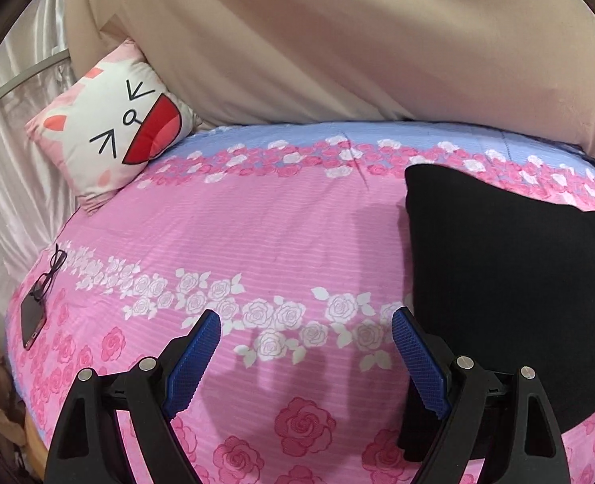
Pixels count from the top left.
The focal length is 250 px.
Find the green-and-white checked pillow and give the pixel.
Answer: Not found.
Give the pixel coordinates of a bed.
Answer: [290, 226]
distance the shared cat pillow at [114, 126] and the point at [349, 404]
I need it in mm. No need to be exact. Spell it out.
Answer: Six hundred four millimetres.
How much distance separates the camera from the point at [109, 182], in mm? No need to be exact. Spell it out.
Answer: Four hundred twenty-two millimetres.
